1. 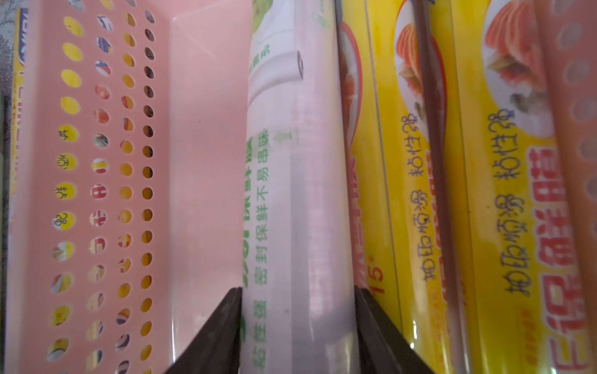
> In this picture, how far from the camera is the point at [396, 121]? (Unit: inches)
3.8 inches
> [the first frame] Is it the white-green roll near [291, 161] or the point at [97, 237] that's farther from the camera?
the point at [97, 237]
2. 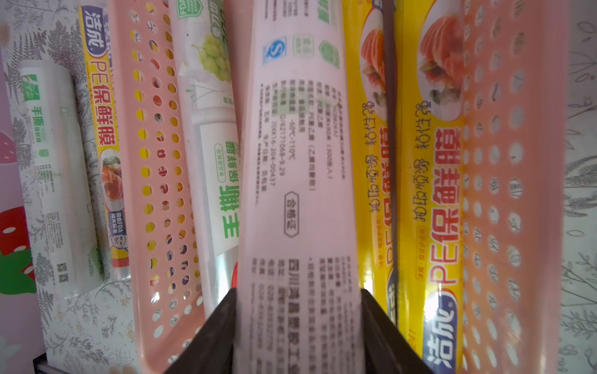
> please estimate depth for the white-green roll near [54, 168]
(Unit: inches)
11.1 inches
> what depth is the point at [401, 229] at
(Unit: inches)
5.8 inches
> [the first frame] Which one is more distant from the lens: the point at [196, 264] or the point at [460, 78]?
the point at [196, 264]
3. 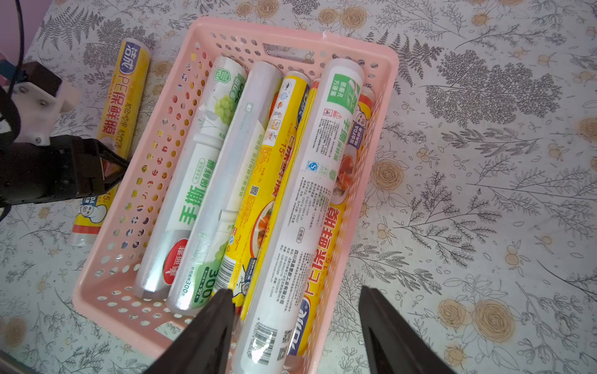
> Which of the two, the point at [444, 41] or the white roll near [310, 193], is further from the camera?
the point at [444, 41]
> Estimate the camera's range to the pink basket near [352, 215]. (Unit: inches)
7.8 inches
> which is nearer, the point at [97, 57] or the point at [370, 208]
the point at [370, 208]
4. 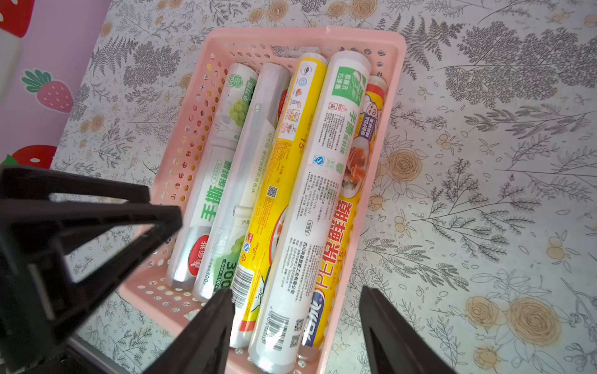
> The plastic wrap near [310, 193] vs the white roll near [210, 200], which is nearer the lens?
the plastic wrap
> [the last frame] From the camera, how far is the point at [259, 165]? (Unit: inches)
11.3 inches
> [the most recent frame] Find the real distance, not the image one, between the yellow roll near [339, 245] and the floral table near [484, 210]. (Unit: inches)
6.4 inches
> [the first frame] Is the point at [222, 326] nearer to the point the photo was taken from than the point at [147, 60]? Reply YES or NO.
YES
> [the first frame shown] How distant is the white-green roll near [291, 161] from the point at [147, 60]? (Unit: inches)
6.4 inches
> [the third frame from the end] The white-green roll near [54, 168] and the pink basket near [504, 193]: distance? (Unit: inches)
18.3 inches
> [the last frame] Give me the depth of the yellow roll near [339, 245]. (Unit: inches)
9.2 inches
